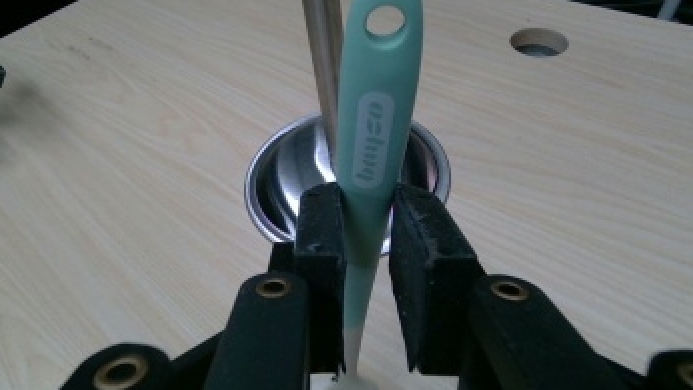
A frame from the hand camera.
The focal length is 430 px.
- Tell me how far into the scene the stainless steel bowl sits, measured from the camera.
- Roughly 12.7 in from the viewpoint.
